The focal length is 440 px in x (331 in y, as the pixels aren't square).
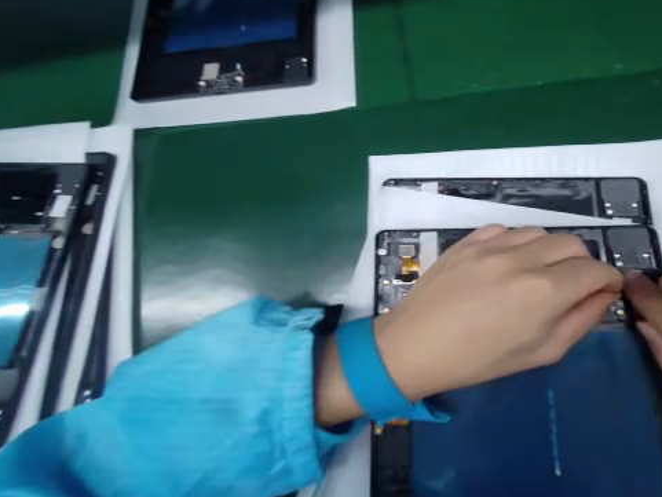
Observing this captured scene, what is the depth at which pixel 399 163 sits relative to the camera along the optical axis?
28.0 centimetres

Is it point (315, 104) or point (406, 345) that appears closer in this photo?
point (406, 345)

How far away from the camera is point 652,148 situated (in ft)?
0.737

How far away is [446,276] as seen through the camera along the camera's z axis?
216 mm

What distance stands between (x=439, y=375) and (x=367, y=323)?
0.049 metres

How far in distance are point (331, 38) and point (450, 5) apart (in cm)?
9.9

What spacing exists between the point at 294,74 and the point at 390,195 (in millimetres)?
154

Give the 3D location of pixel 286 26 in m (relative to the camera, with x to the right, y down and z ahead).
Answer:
(-0.038, -0.237, 0.335)

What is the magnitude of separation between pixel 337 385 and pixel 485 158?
0.607 feet

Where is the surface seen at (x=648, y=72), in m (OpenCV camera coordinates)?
(0.203, -0.147, 0.239)

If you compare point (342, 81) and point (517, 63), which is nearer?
point (517, 63)

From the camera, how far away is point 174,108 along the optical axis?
1.156 feet

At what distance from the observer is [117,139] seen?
1.156 feet

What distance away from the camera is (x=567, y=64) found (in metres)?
0.258

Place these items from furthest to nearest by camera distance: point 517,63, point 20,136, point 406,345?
point 20,136
point 517,63
point 406,345

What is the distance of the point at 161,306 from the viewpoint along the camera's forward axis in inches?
13.04

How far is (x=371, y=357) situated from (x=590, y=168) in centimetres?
18.5

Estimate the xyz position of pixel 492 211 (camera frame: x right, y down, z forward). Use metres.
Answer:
(0.097, -0.028, 0.256)

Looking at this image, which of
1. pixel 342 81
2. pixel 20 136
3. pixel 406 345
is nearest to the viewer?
pixel 406 345

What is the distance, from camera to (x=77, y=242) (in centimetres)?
34.2

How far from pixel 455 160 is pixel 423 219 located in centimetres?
5.5

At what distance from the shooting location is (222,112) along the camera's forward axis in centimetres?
33.5
